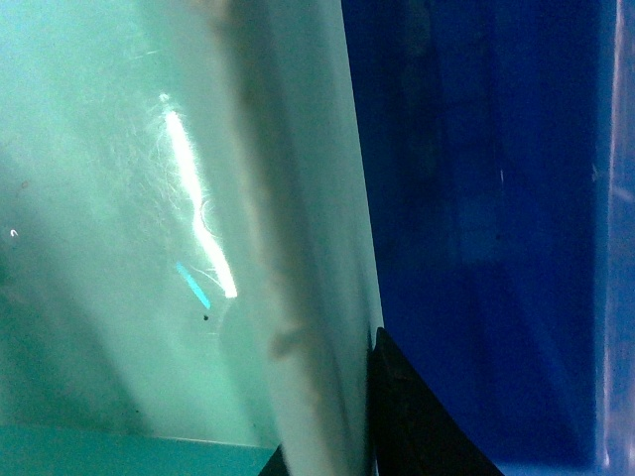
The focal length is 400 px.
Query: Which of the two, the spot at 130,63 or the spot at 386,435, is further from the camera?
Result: Of the spot at 130,63 and the spot at 386,435, the camera is farther from the spot at 130,63.
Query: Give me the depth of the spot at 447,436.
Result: The camera depth at the spot at 447,436 is 66 mm.
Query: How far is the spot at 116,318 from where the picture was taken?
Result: From the lens, the spot at 116,318 is about 169 mm away.
